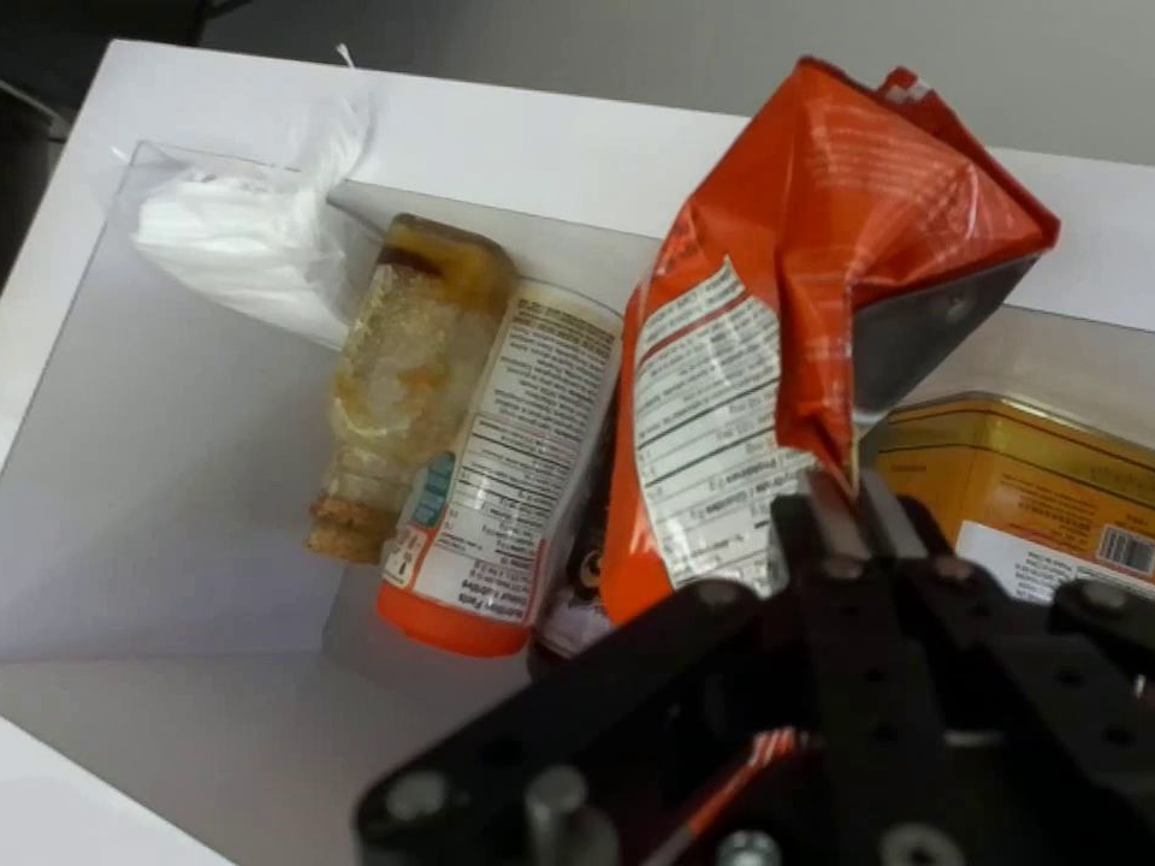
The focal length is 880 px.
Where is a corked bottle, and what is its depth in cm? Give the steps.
Location: (443, 280)
Edges: (337, 557), (462, 231)
Span in the image = sqrt((462 - 337)^2 + (557 - 231)^2) = 349 px
Physical span ≈ 11.9 cm
Distance from the camera = focal length * physical span / span in the image = 880 * 11.9 / 349 = 30.0 cm
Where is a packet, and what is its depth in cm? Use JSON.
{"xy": [854, 208], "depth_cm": 16.1}
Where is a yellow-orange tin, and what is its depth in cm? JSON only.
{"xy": [1058, 503], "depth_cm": 29.1}
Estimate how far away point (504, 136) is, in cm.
27.2
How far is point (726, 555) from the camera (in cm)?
17.5
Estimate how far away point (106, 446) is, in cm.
36.1
